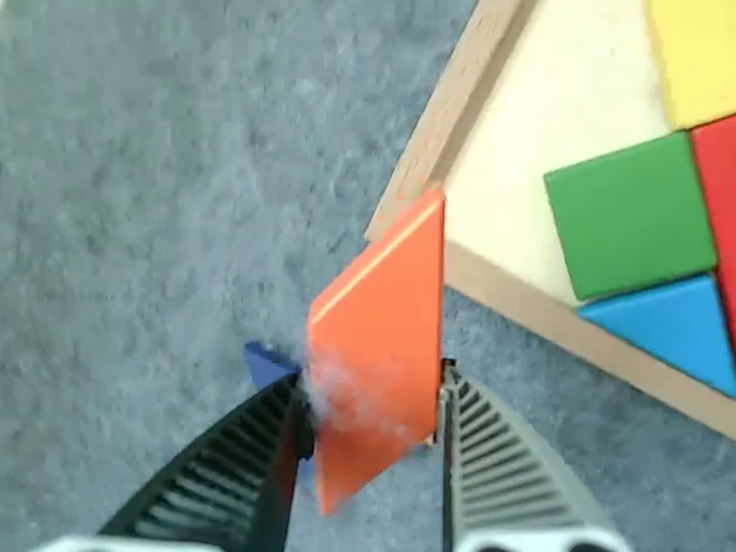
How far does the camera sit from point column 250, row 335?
19.4 centimeters.

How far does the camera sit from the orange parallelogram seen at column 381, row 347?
11.3 centimeters.

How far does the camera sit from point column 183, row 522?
8.1 centimeters.

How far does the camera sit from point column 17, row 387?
22.5 centimeters.

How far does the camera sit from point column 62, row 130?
19.4 centimeters.

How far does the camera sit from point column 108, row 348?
21.0 centimeters.

